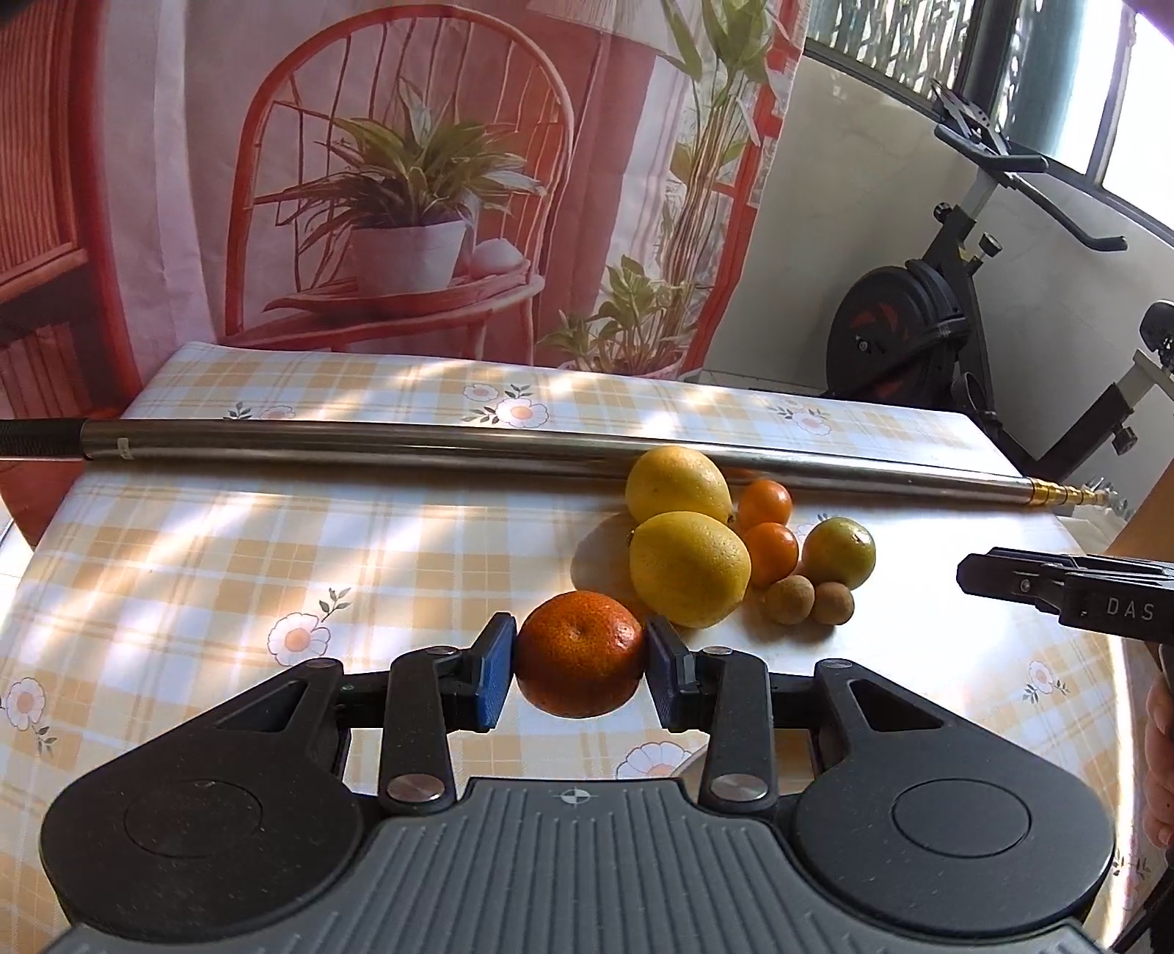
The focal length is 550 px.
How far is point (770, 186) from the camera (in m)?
1.206
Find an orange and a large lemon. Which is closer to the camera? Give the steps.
Orange: at (580, 647), depth ≈ 12.9 cm
Large lemon: at (687, 561), depth ≈ 25.5 cm
Comparison: 12.9 < 25.5
Closer: orange
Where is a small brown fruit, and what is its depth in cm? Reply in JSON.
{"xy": [833, 607], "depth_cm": 28.7}
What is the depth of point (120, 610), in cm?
21.2
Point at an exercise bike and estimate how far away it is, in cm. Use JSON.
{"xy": [907, 339], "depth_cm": 110.5}
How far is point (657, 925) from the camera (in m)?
0.039
